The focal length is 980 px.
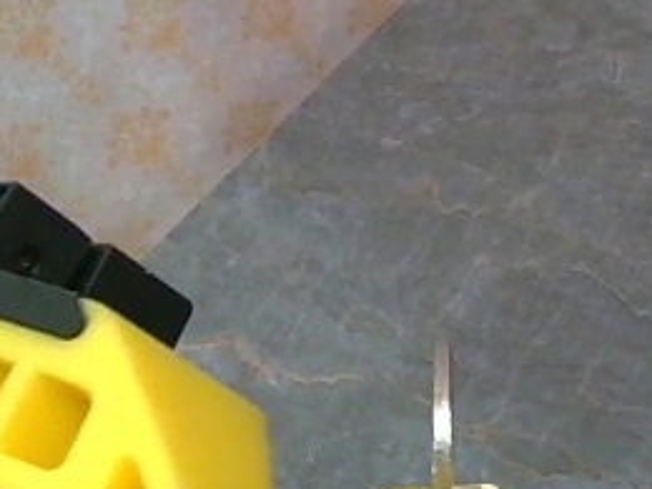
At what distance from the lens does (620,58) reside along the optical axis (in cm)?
57.7

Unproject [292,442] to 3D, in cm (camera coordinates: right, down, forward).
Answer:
(-1.7, 10.9, 55.7)

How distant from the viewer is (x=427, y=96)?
26.10 inches

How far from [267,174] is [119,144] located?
13.2 cm

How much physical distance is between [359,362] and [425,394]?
0.053 m

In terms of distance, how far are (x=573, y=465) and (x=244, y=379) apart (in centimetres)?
22.8

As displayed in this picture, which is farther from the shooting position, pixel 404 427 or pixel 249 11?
pixel 249 11

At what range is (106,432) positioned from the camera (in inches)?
4.70

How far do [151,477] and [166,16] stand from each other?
2.188 ft

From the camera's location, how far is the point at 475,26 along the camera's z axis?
0.676 metres

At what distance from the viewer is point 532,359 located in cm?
49.4

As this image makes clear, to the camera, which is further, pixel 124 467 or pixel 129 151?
pixel 129 151

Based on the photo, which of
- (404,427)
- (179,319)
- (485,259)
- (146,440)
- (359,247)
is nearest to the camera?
(146,440)

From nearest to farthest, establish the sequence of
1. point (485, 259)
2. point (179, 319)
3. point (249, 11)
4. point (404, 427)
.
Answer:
point (179, 319) → point (404, 427) → point (485, 259) → point (249, 11)

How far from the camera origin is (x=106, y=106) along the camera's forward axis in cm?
75.6

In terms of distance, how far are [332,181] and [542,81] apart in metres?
0.158

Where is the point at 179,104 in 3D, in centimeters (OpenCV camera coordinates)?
(-11.3, -11.1, 78.2)

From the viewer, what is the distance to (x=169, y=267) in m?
0.720

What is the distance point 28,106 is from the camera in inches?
28.75

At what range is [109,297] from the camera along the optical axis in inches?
7.48

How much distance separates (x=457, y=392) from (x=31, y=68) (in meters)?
0.401

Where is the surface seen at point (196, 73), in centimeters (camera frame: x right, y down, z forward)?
(-10.0, -13.4, 77.7)

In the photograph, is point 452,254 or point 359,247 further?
point 359,247
